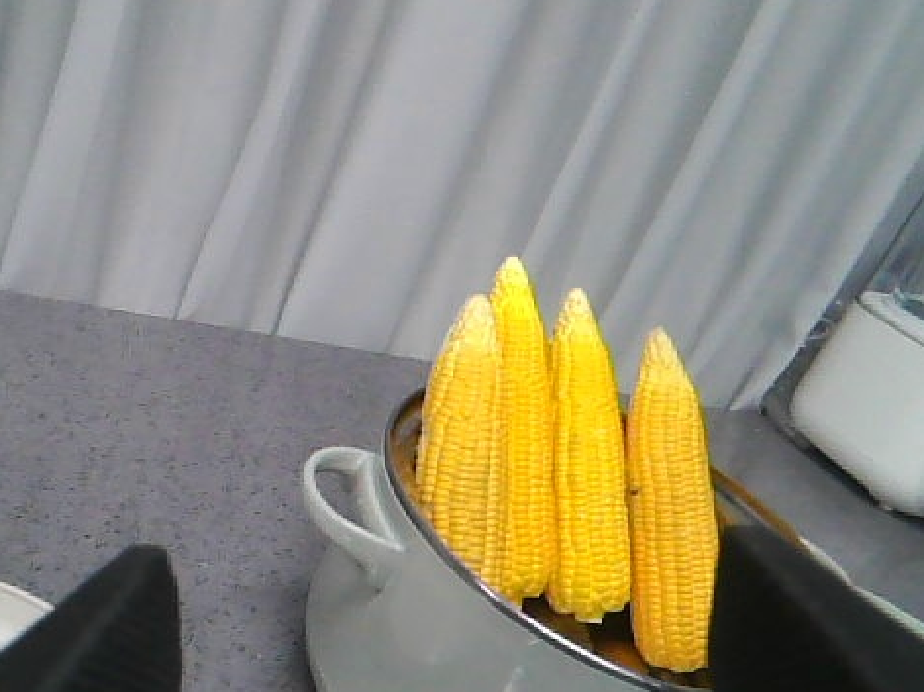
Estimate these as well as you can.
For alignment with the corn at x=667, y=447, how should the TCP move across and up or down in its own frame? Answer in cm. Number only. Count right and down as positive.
[+12.6, +16.2]

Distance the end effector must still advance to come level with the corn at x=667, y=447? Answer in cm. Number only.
35.8

